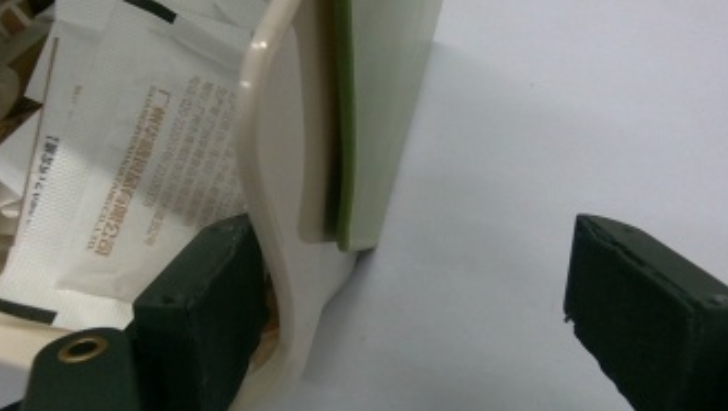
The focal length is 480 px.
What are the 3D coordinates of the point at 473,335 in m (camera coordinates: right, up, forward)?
(0.033, -0.039, 0.142)

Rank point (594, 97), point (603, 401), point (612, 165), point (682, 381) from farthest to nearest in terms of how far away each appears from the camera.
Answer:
point (594, 97) > point (612, 165) > point (603, 401) > point (682, 381)

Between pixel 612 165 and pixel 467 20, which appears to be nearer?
pixel 612 165

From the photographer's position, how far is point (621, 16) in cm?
23.7

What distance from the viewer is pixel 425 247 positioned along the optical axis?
160 millimetres

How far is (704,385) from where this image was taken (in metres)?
0.07

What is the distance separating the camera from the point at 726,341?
0.06 m

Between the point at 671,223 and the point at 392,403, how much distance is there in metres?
0.12

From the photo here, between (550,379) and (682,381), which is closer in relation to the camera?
(682,381)

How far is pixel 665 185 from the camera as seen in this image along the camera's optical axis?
0.574 feet

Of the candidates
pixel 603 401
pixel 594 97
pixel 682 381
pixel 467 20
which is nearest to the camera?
pixel 682 381

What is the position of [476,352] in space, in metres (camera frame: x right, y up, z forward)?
(0.033, -0.044, 0.139)

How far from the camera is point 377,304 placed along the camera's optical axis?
14.8cm

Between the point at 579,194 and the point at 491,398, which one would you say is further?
the point at 579,194

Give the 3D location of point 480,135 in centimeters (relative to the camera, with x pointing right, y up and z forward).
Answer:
(4.7, 2.8, 19.0)

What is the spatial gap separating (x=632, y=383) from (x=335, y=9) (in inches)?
3.03

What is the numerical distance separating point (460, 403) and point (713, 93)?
0.588 feet

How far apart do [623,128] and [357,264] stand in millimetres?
125

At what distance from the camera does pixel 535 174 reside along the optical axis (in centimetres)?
17.8

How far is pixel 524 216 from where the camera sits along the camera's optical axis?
167 millimetres

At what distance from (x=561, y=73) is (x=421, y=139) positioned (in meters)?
0.08

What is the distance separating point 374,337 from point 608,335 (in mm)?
73

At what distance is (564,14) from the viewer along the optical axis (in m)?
0.24
